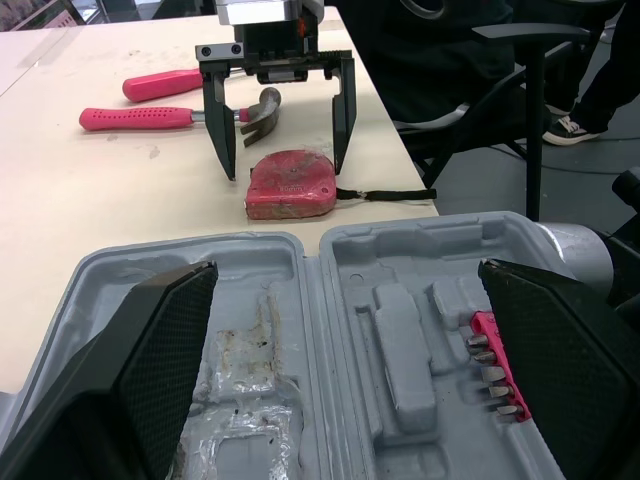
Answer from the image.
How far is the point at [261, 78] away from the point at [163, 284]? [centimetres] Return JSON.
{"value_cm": 22.5}
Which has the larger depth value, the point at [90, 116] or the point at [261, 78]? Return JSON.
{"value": "point at [90, 116]"}
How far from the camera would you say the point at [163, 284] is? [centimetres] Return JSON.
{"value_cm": 7.5}
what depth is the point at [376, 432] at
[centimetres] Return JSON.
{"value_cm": 15.0}
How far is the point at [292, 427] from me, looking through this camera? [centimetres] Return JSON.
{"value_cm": 16.3}
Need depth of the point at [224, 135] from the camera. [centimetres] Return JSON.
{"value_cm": 26.4}
